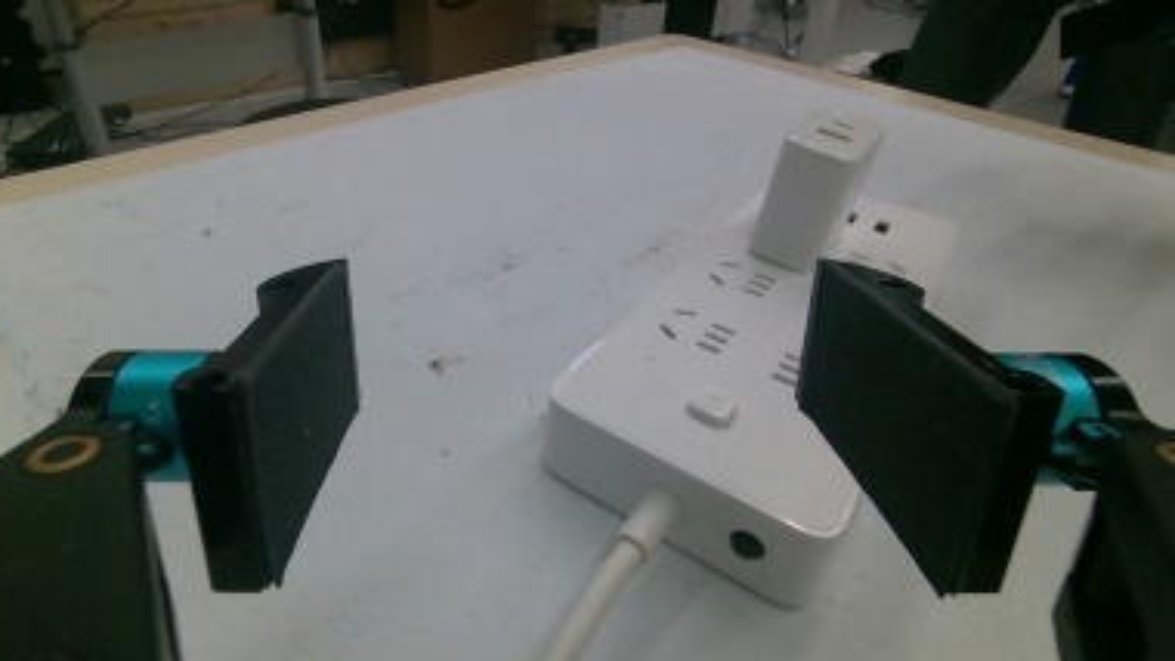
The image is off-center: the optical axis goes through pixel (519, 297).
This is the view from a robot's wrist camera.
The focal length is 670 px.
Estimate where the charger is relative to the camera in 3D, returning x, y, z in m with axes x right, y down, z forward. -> [0.108, -0.039, 0.246]
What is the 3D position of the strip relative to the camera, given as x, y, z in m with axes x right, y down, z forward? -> [0.063, 0.029, 0.203]
